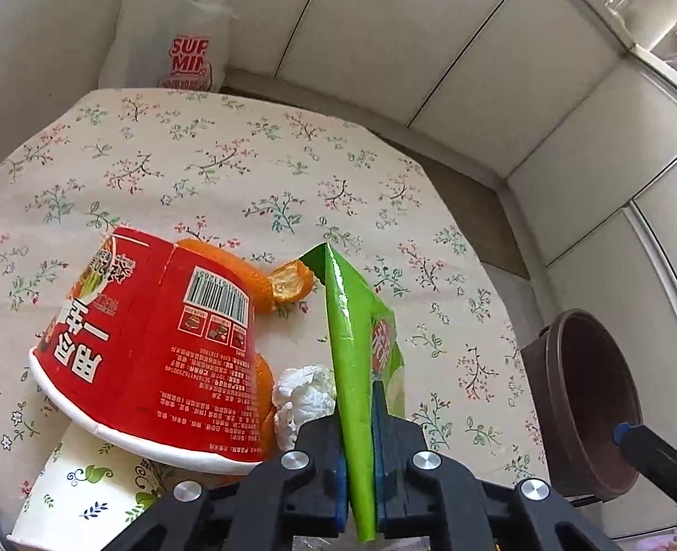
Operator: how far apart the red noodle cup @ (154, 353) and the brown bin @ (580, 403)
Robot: 598 mm
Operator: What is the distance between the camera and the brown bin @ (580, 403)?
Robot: 442 mm
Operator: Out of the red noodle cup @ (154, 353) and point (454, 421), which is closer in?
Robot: the red noodle cup @ (154, 353)
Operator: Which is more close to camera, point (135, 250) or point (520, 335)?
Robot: point (135, 250)
